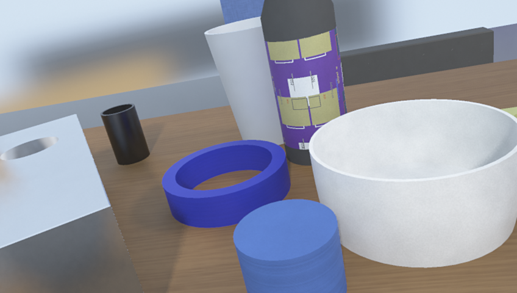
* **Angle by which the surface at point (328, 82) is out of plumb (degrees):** 0
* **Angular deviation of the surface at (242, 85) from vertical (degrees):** 6
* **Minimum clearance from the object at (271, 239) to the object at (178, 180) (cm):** 5
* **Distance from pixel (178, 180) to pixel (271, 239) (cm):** 15
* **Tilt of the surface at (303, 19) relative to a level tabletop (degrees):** 90
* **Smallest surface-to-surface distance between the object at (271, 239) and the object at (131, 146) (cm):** 24
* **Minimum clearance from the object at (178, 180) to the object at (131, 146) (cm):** 10
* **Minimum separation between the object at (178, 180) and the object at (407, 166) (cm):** 3
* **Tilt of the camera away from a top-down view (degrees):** 68
